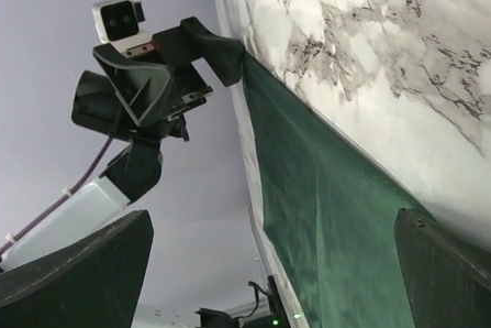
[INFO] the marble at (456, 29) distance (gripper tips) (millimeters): 83
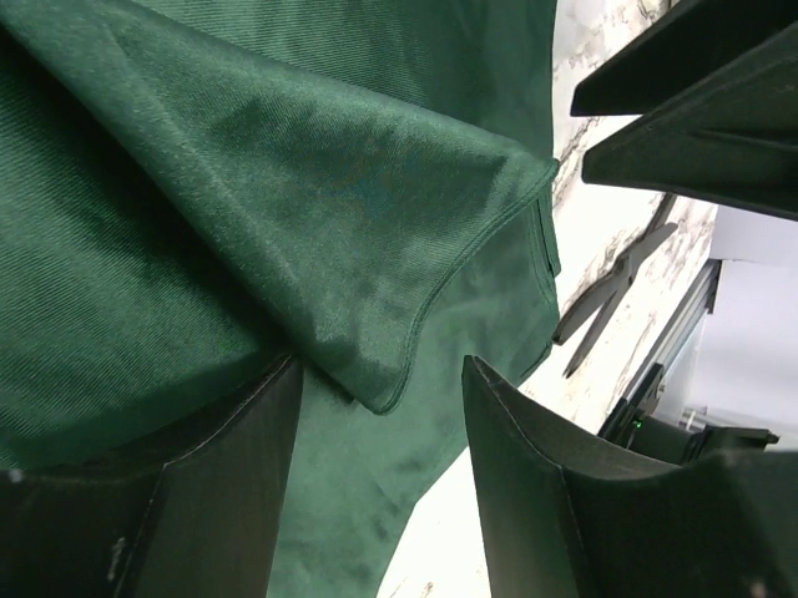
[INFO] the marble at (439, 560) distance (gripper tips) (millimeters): 197
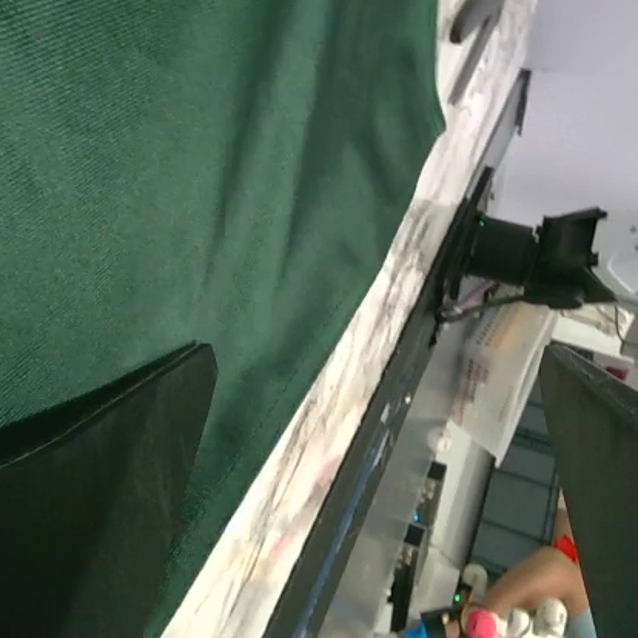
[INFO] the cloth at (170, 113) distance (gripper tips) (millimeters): 72
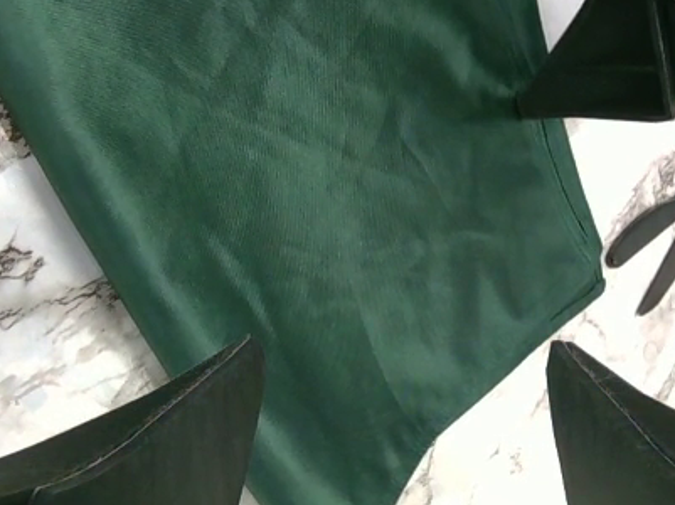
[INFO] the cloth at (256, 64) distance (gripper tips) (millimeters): 146
